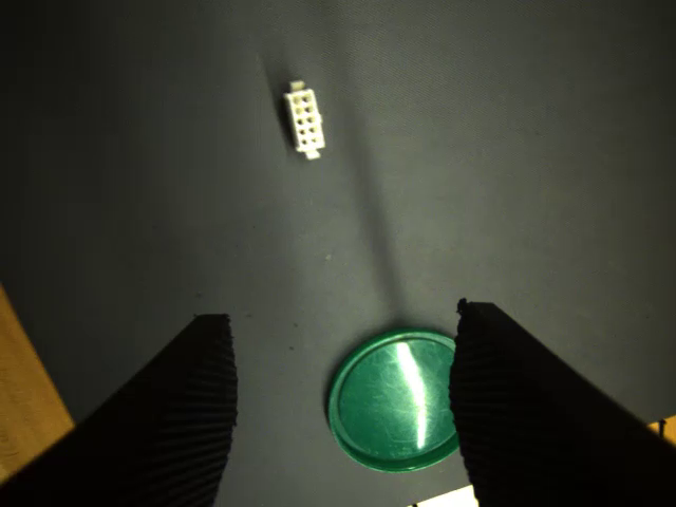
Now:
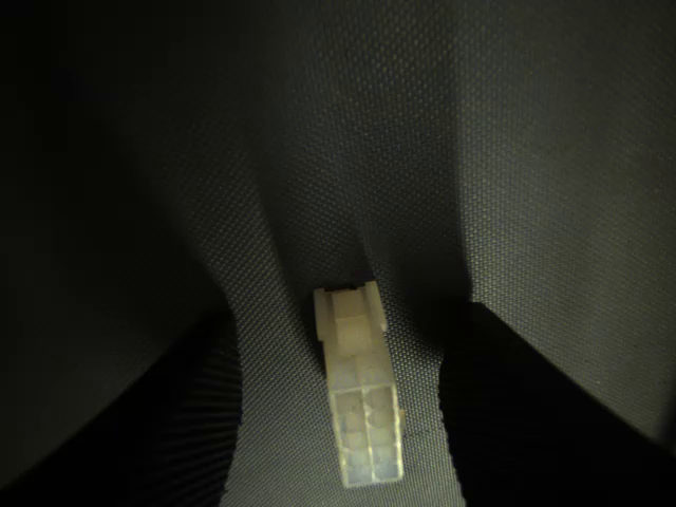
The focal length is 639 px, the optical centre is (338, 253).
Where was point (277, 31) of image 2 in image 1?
out of view
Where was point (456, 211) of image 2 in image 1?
out of view
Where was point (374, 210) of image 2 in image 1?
out of view
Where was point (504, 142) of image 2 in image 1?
out of view
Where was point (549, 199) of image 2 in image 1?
out of view
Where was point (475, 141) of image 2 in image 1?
out of view
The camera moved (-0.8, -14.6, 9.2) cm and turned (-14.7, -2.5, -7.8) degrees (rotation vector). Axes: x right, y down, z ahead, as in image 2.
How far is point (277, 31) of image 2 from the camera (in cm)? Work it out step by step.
Same point in image 1: out of view, so can't triangulate
Depth ≈ 9.5 cm
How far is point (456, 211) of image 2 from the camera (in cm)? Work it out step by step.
Same point in image 1: out of view, so can't triangulate
Depth ≈ 11.3 cm
